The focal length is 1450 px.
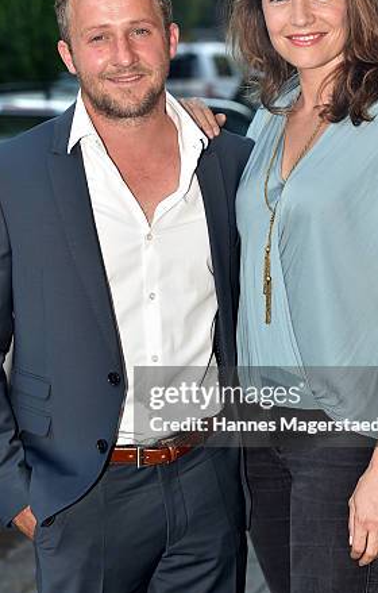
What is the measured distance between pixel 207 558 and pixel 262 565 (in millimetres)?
138

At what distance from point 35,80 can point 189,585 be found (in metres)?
23.2

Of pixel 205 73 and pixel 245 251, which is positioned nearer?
pixel 245 251

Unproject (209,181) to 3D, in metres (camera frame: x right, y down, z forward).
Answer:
(0.05, -0.26, 3.28)

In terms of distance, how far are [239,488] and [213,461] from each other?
3.9 inches

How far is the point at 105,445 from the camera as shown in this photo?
3068 millimetres

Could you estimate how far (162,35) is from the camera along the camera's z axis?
127 inches

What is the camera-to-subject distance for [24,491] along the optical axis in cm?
309

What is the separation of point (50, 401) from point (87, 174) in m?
0.50

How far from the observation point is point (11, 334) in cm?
321

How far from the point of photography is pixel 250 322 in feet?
10.3

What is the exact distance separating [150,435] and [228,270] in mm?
410

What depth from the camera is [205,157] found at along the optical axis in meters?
3.34

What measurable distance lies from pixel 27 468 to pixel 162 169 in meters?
0.73

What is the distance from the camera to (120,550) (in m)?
3.12

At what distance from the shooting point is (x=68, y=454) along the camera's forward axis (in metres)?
3.11

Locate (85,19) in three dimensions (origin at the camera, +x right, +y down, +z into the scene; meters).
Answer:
(-0.23, -0.61, 3.18)

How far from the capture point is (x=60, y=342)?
122 inches

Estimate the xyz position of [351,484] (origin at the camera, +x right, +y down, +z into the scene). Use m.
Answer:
(0.33, 0.38, 2.96)

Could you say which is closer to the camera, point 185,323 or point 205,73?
point 185,323

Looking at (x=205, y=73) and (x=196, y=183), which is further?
(x=205, y=73)
